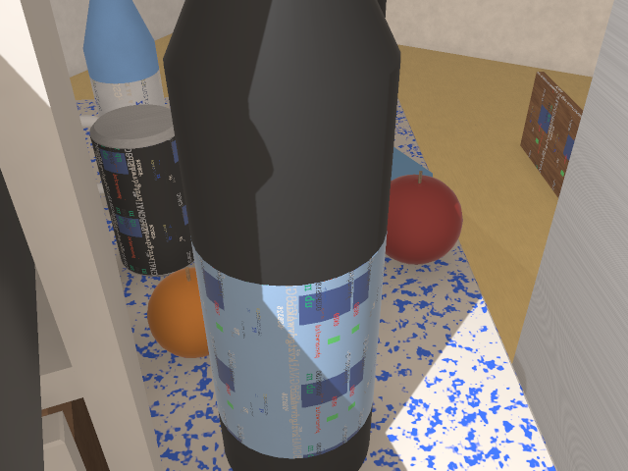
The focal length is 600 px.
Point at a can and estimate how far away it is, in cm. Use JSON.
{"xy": [143, 188], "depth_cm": 42.6}
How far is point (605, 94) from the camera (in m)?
0.767
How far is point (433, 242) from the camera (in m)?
0.451
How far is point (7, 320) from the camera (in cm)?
14.4
